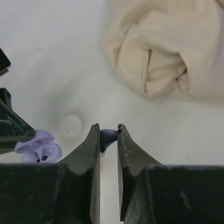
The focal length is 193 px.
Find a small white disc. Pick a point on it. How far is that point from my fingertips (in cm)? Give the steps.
Where the fingertips would meet: pixel (110, 128), depth: about 14.9 cm
Small white disc: pixel (72, 126), depth: about 39.7 cm
Forward = object depth - fingertip depth = 39.7 - 14.9 = 24.8 cm
Right of the fingertips: about -8.2 cm
Down from the fingertips: about 2.4 cm
Distance = sqrt(forward^2 + right^2 + down^2) = sqrt(24.8^2 + (-8.2)^2 + 2.4^2) = 26.2 cm
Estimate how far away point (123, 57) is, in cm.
38.2
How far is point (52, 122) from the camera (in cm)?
42.6
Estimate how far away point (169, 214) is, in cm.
3.1
